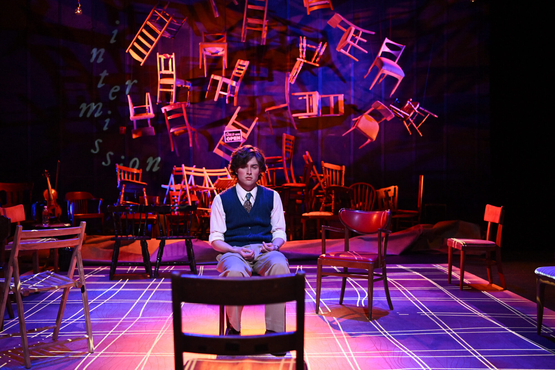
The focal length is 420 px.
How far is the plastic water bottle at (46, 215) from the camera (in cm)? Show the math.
Edge pixels: (45, 205), (45, 227)
True span: about 24.9 cm
Span in the image = 227 - 205 = 22 px
Depth = focal length * true span / span in the image = 420 * 24.9 / 22 = 475.4 cm
